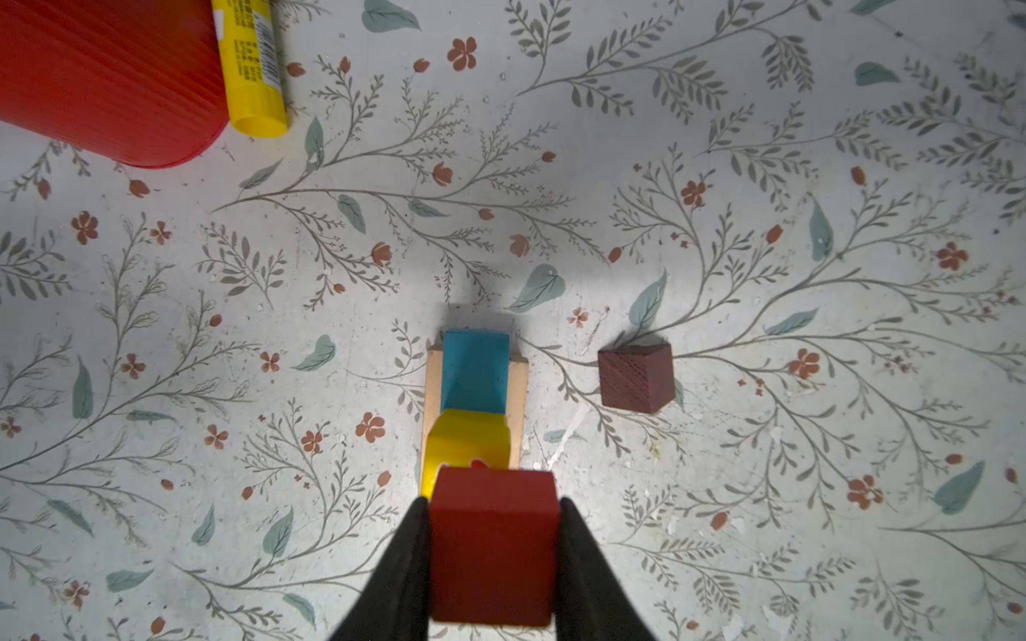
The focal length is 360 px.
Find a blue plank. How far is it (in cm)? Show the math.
Position in the image: (475, 352)
Edges: (443, 369), (508, 373)
Size in pixels = sqrt((508 - 443)**2 + (373 - 369)**2) = 65 px
Real size ~ 2.9 cm
Distance from the camera = focal length * real size / size in pixels = 360 * 2.9 / 65 = 16.1 cm
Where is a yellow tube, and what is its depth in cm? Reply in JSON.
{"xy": [247, 52], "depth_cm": 17.6}
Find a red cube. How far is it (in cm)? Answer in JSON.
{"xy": [493, 508], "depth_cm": 8.1}
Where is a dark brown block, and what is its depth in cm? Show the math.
Position in the image: (636, 368)
Edges: (600, 382), (673, 377)
Size in pixels = sqrt((673 - 600)**2 + (382 - 377)**2) = 73 px
Real size ~ 3.8 cm
Distance from the camera = focal length * real size / size in pixels = 360 * 3.8 / 73 = 18.7 cm
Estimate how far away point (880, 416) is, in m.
0.20
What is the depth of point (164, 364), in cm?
21.1
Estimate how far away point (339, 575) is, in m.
0.21
